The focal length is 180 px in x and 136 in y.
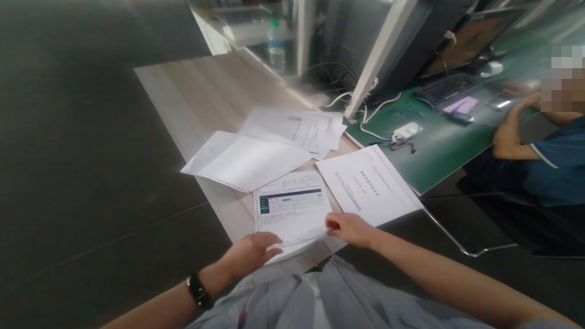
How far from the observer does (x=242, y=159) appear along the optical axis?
1.956 feet

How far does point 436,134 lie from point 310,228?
2.094ft

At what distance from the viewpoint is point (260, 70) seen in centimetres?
78.7

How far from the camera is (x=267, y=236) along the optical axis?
40.6 centimetres

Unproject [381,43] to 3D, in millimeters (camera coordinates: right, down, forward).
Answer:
(199, -364, 357)

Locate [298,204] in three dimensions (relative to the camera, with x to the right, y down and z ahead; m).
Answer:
(0.020, 0.154, 0.524)

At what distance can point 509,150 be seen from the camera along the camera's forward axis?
1.722ft

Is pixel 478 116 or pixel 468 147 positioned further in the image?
pixel 478 116

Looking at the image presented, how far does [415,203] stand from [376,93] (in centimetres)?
50.1

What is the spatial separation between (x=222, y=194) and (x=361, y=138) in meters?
0.510

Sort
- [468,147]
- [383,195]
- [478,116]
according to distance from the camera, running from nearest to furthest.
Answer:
1. [383,195]
2. [468,147]
3. [478,116]

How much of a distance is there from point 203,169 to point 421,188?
0.687m

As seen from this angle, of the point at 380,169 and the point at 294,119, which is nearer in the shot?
the point at 380,169

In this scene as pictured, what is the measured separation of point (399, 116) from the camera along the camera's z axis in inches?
25.73

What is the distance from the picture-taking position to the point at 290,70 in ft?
2.435

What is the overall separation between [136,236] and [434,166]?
1.727 m

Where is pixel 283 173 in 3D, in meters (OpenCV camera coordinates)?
(-0.024, 0.037, 0.568)

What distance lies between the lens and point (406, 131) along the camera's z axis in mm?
603

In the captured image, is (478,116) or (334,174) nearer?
(334,174)

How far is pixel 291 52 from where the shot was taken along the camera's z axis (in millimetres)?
704

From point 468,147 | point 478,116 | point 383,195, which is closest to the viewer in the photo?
point 383,195

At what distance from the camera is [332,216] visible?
1.269 feet

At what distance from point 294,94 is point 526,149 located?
889 millimetres
